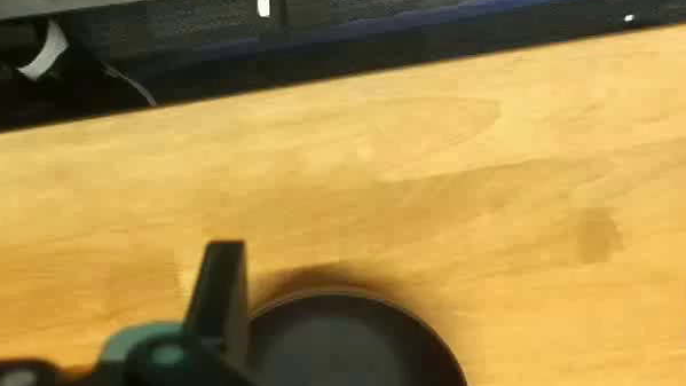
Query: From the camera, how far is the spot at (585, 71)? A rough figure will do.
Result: The camera's distance to the spot at (585, 71) comes out to 0.54 m.
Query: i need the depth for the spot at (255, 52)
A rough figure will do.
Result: The spot at (255, 52) has a depth from the camera of 1.45 m.
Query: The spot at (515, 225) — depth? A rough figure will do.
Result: From the viewpoint of this photo, the spot at (515, 225) is 0.56 m away.
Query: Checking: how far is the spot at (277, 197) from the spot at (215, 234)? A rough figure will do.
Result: The spot at (215, 234) lies at a distance from the spot at (277, 197) of about 0.05 m.
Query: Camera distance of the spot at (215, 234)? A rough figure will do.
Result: The estimated depth of the spot at (215, 234) from the camera is 0.56 m.
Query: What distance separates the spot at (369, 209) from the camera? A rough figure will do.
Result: Looking through the camera, the spot at (369, 209) is about 0.56 m away.
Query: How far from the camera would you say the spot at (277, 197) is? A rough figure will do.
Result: From where the picture was taken, the spot at (277, 197) is about 0.56 m away.
